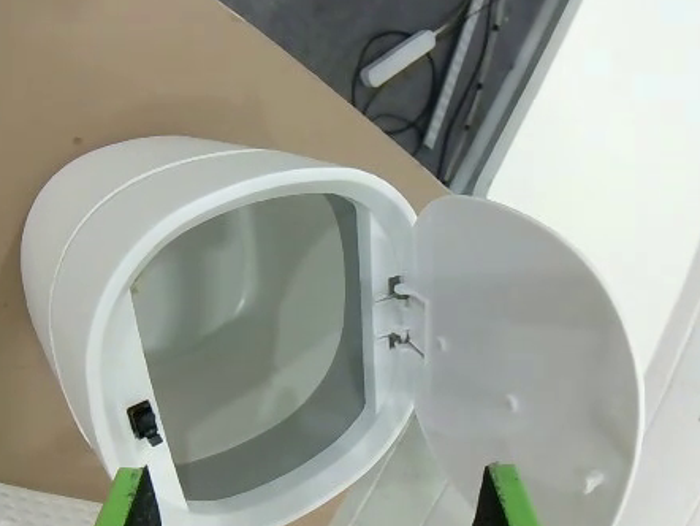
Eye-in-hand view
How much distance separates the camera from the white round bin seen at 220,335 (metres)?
0.323 meters
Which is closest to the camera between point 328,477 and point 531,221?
Point 531,221
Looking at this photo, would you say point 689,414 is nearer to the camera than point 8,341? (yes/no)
No
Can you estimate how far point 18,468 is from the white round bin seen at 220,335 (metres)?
0.140 meters
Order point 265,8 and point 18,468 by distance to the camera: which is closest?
Point 18,468
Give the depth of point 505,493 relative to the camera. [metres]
0.112 meters
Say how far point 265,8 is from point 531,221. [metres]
1.258 meters
